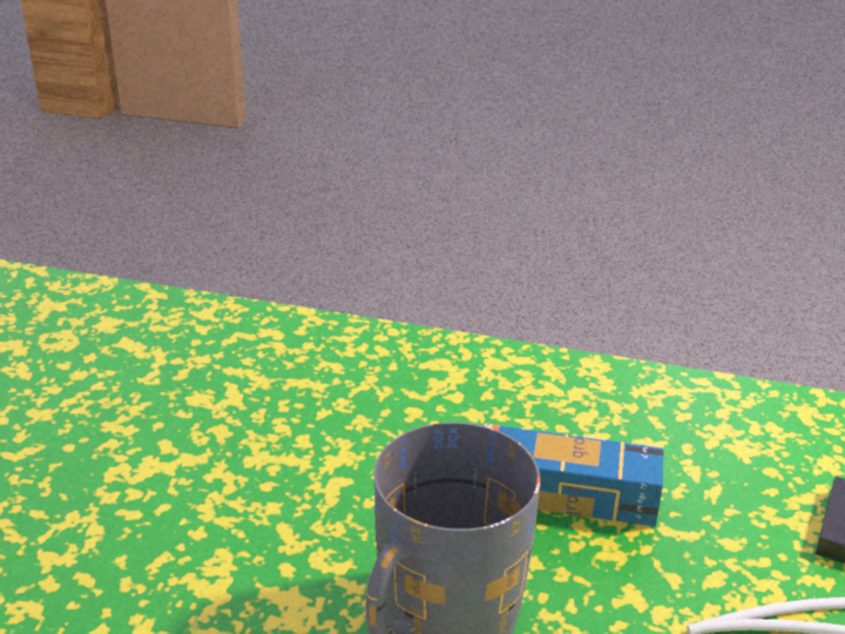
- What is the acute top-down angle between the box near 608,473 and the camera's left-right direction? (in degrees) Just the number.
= 11
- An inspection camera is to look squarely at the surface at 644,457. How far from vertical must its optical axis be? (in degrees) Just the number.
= 0
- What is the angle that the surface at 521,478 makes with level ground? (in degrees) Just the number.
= 89
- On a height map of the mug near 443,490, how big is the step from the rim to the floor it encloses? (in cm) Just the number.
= 10.2
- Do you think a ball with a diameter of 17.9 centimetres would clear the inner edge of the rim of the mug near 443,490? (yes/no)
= No.
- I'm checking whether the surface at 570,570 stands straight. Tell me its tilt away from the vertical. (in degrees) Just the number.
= 90
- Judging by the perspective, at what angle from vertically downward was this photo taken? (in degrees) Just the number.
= 58
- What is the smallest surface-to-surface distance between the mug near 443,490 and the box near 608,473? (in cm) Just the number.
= 5.6
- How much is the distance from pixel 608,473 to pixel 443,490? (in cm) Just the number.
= 11.5
